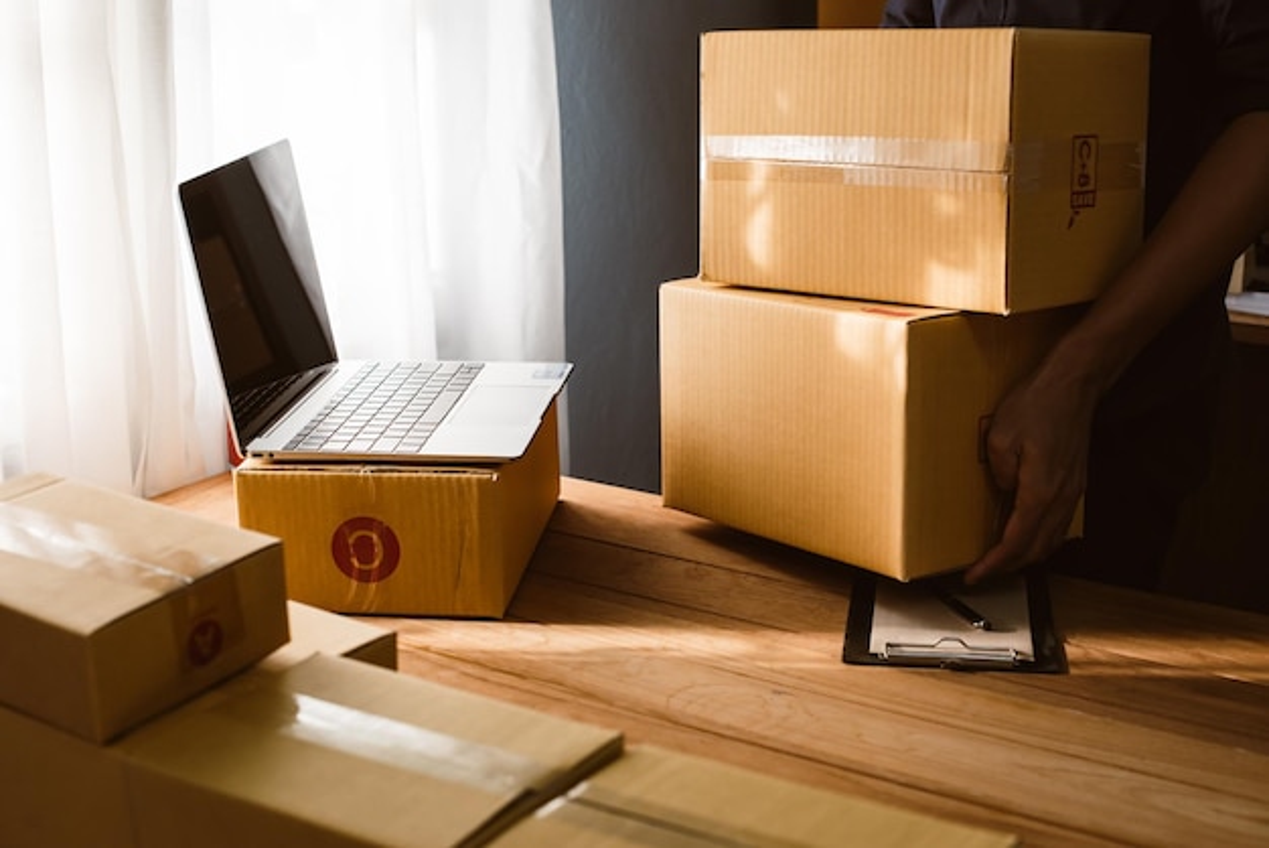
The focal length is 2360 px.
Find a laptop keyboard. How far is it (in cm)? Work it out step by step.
Location: (388, 408)
Edges: (288, 447), (479, 372)
Apparent size = √((479 - 288)² + (447 - 372)²) = 205 px
True size ≈ 19.3 cm
Distance from the camera = focal length · true size / apparent size = 2360 · 19.3 / 205 = 222.2 cm
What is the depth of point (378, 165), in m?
2.850
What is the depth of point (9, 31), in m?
2.233
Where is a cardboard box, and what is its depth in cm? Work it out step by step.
Location: (925, 163)
Edges: (706, 163), (1140, 163)
Apparent size = 1140 - 706 = 434 px
True size ≈ 38.1 cm
Distance from the camera = focal length · true size / apparent size = 2360 · 38.1 / 434 = 207.2 cm
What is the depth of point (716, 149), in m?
2.201
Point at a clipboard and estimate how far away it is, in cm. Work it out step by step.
Location: (953, 629)
Edges: (846, 621), (1055, 629)
Apparent size = √((1055 - 846)² + (629 - 621)²) = 209 px
True size ≈ 18.2 cm
Distance from the camera = focal length · true size / apparent size = 2360 · 18.2 / 209 = 205.5 cm
